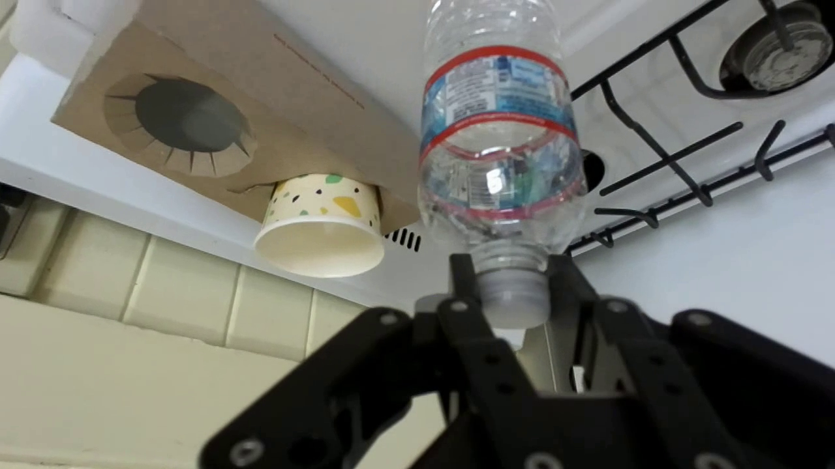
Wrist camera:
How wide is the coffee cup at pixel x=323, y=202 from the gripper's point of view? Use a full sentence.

A grasp on the coffee cup at pixel x=323, y=202 requires a jaw opening of about 7.8 centimeters.

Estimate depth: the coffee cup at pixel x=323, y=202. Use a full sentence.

The distance from the camera to the coffee cup at pixel x=323, y=202 is 30.8 centimeters.

